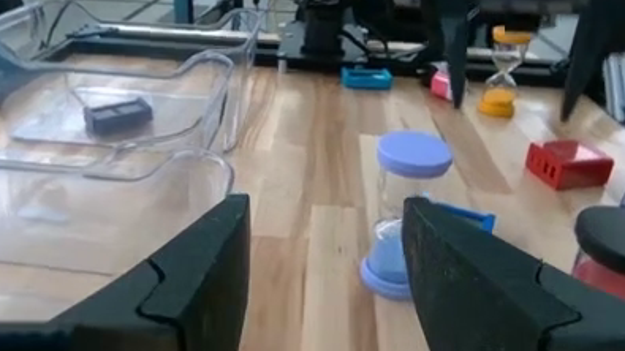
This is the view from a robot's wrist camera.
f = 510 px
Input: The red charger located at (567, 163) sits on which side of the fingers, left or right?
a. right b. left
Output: a
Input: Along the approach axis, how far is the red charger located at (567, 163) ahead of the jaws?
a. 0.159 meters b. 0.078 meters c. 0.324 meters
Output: c
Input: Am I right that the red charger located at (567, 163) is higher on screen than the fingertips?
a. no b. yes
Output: b
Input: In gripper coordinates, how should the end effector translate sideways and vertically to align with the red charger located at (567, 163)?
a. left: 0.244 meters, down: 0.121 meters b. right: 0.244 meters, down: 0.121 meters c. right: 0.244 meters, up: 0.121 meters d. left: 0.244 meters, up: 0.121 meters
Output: b
